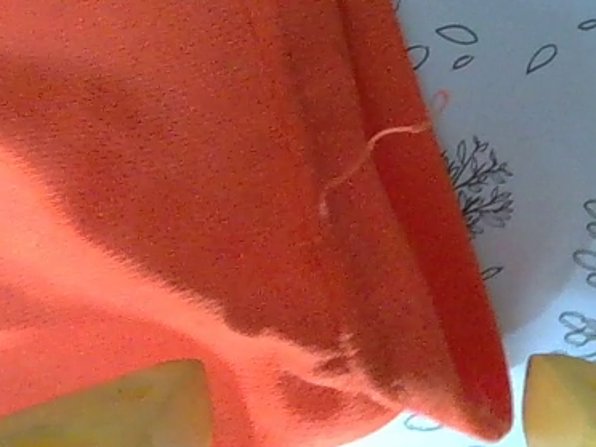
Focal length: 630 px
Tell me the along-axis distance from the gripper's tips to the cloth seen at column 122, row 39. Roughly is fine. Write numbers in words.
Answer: four centimetres
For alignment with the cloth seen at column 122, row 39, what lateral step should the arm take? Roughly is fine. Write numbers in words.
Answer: left by four centimetres
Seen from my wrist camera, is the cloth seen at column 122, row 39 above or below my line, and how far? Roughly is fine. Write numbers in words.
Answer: up by four centimetres
